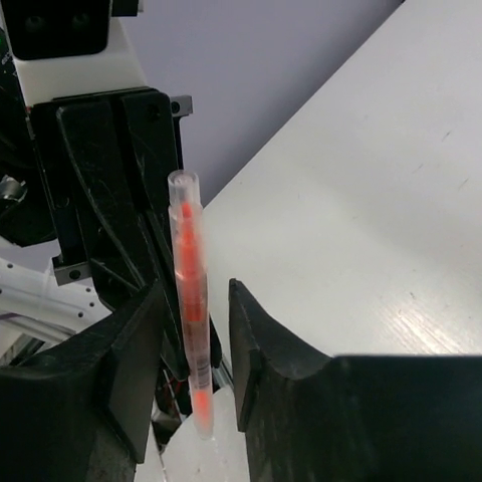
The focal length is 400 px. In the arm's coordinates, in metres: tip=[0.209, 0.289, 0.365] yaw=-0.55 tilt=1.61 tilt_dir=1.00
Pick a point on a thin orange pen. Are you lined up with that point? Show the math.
Thin orange pen: at (185, 210)
Spot straight below the gripper: (449, 466)
Offset right in the picture ≈ 0.031 m (measured in the arm's xy plane; from this camera angle, the point appears left of the landing spot)
Offset up in the picture ≈ -0.011 m (measured in the arm's xy plane; from this camera angle, the point appears above the landing spot)
Picture right, in the arm's axes = (cos(yaw), sin(yaw)) = (cos(-0.55), sin(-0.55)) = (0.853, -0.523)
Picture up, in the arm's axes = (-sin(yaw), cos(yaw)) = (0.523, 0.853)
Move = offset right * picture right + offset up * picture up = 0.031 * (0.853, -0.523) + (-0.011) * (0.523, 0.853) = (0.021, -0.026) m
Target = tip + move = (0.209, 0.289) + (0.021, -0.026) = (0.230, 0.263) m
Distance to move = sqrt(0.021^2 + (-0.026)^2) = 0.033 m
Lined up (within 0.02 m)? 0.033 >= 0.02, so no
